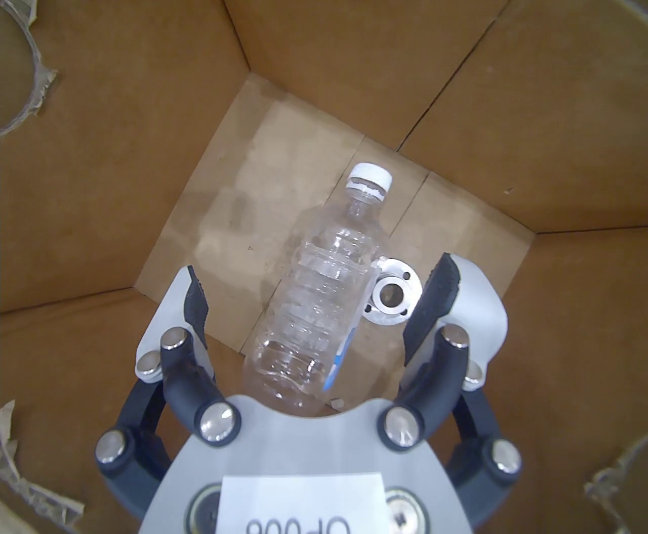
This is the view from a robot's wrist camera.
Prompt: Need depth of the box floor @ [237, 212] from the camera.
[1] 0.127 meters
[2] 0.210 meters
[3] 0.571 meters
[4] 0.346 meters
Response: [2] 0.210 meters

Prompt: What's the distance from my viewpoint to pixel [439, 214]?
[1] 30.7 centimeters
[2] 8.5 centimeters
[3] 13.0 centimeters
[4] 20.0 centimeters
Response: [4] 20.0 centimeters

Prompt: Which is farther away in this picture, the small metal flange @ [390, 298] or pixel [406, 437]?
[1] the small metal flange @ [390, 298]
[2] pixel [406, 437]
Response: [1] the small metal flange @ [390, 298]

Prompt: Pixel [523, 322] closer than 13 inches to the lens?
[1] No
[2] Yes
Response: [2] Yes

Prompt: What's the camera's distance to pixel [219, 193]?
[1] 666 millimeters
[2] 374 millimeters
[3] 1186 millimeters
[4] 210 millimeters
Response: [4] 210 millimeters

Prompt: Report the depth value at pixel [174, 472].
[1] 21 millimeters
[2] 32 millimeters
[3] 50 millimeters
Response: [3] 50 millimeters

